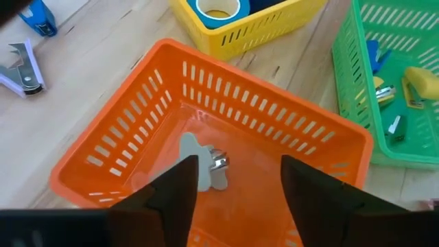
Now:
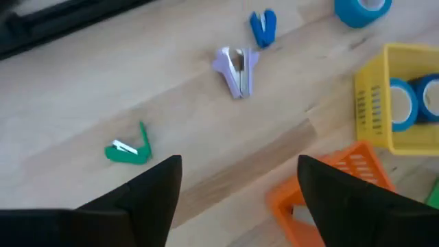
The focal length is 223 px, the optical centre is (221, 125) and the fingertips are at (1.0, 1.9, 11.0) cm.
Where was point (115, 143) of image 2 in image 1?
out of view
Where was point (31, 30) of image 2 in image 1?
out of view
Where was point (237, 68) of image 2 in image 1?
[16, 65]
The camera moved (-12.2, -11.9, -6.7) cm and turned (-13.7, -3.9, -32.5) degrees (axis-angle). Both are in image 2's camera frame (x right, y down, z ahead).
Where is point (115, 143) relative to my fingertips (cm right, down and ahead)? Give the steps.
Same point in image 1: out of view, so can't triangulate
Estimated depth ≈ 21.2 cm
Right of the camera = (x - centre x) × depth / focal length = (115 - 221) × 21.2 / 223 = -10.1 cm
Down from the camera = (y - centre y) × depth / focal length = (143 - 125) × 21.2 / 223 = 1.7 cm
Offset = (right, down, depth) - fingertips = (-10.1, 1.7, 21.2) - (1.0, 1.9, 11.0) = (-11.1, -0.2, 10.2) cm
Between the fingers? no
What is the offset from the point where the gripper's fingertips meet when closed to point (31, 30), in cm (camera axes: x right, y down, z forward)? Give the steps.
Same point in image 1: out of view, so can't triangulate
Estimated depth ≈ 20.3 cm
Right of the camera ≈ -17.5 cm
Down from the camera ≈ -8.8 cm
Offset = (right, down, depth) - fingertips = (-17.5, -8.8, 20.3) - (1.0, 1.9, 11.0) = (-18.5, -10.7, 9.3) cm
Between the fingers? no
